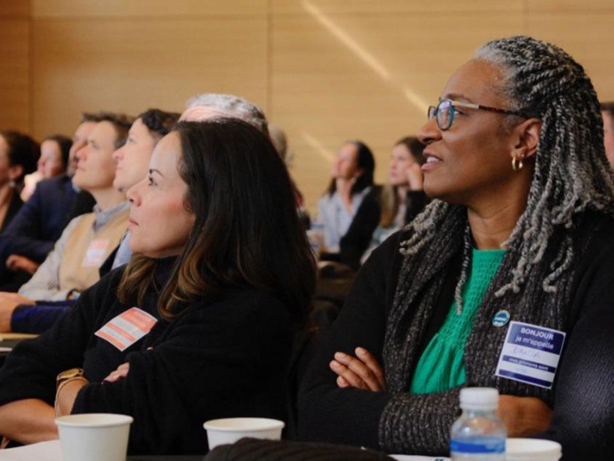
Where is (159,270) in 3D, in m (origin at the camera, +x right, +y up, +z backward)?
(-0.32, -0.09, -4.47)

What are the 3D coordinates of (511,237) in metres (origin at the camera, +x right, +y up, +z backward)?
(0.40, -0.01, -4.01)

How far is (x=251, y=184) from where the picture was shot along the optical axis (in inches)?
166

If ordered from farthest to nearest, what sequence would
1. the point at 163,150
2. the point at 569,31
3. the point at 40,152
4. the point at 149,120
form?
the point at 569,31
the point at 40,152
the point at 149,120
the point at 163,150

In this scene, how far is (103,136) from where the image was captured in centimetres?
874

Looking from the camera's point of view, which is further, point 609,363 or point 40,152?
point 40,152

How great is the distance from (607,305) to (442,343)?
1.52 feet

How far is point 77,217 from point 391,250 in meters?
4.63

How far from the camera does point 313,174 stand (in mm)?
18261

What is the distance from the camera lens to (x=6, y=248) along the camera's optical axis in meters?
10.6

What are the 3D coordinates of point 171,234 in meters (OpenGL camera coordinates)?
(-0.29, -0.01, -4.37)

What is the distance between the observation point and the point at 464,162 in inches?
161

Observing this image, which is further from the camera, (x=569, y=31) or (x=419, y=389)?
(x=569, y=31)

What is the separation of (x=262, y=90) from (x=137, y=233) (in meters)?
14.0

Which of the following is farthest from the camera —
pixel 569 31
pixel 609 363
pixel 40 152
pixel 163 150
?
pixel 569 31

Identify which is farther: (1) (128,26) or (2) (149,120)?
(1) (128,26)

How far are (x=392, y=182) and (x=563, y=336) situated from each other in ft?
40.1

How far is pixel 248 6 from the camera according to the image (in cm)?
1833

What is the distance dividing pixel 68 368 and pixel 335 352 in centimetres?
84

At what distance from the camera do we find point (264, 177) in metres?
4.25

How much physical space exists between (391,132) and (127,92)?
8.05 feet

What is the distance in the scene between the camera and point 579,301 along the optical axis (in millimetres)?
3776

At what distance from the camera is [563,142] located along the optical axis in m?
4.06
